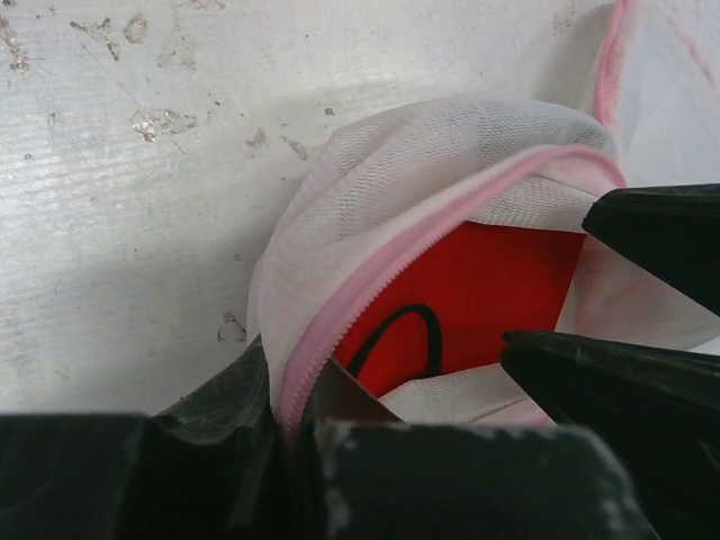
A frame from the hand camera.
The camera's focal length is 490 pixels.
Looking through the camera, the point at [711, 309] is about 14.4 cm away.
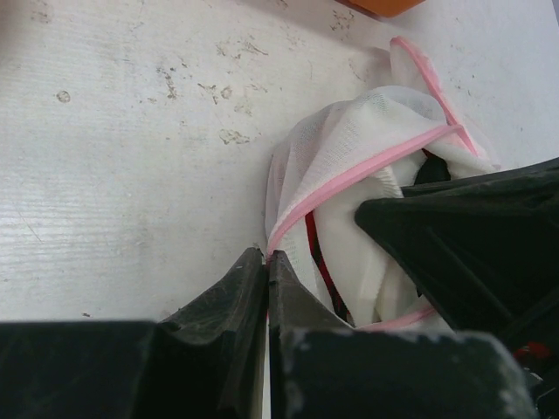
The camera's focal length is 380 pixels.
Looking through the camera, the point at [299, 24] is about 31.1 cm away.
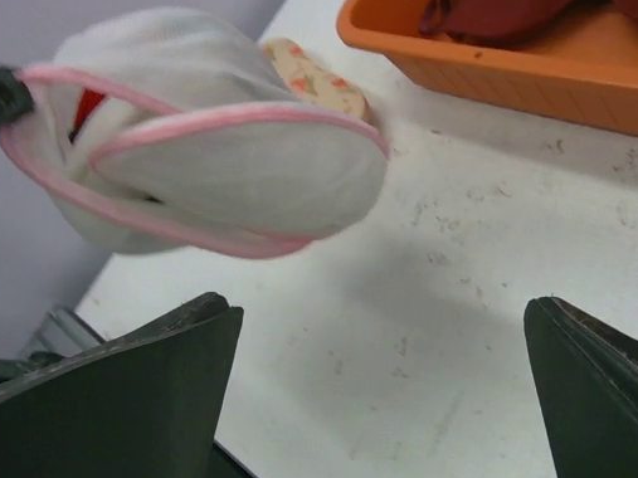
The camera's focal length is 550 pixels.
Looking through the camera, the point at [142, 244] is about 27.7 cm away.
